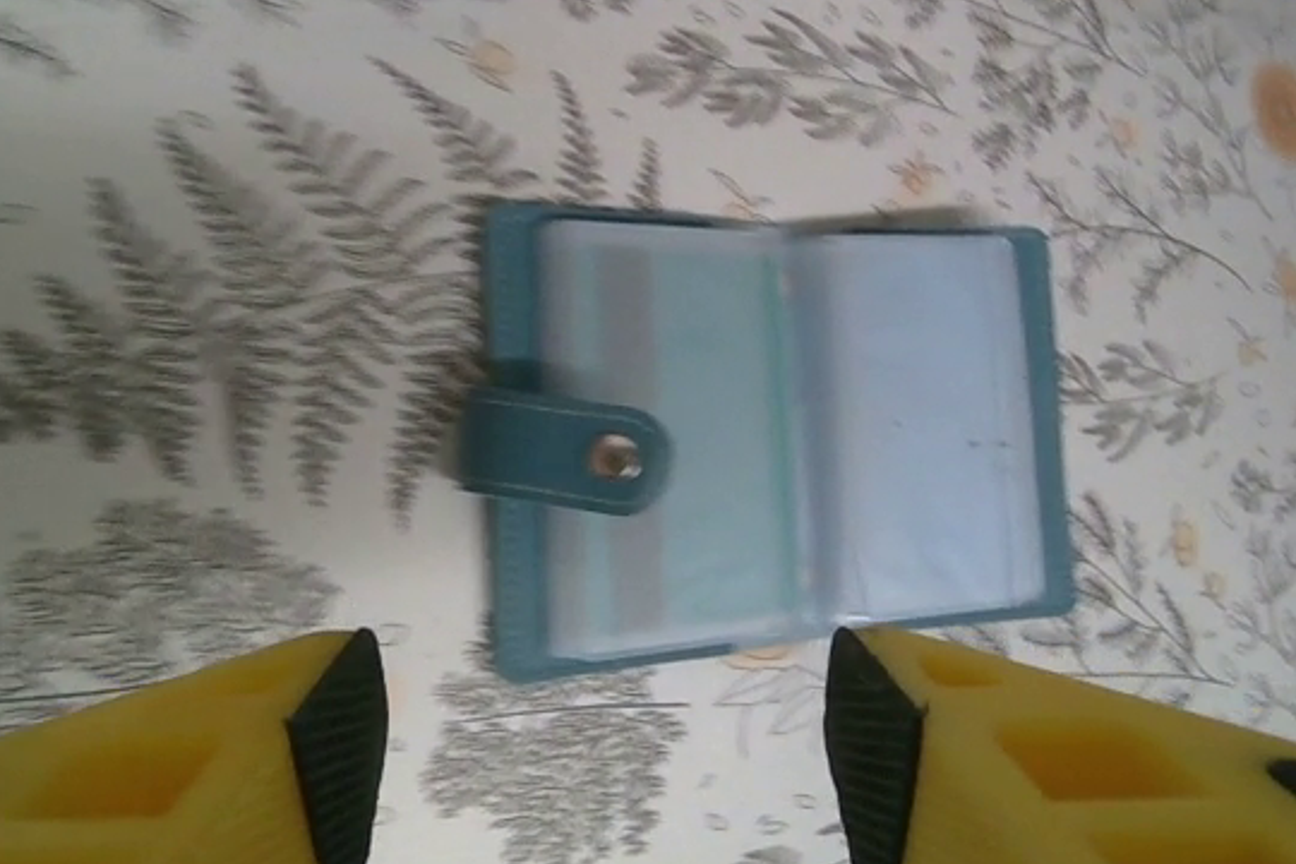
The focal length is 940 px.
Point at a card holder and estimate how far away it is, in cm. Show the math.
Pixel: (824, 411)
Opposite edges: (744, 225), (775, 642)
Apparent span = √((775 − 744)² + (642 − 225)²) = 418 px
Physical span ≈ 9.8 cm
Depth = focal length × physical span ÷ apparent span = 940 × 9.8 ÷ 418 = 22.0 cm
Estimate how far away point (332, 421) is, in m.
0.193
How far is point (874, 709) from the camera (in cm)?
7.9
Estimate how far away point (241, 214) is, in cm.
19.1
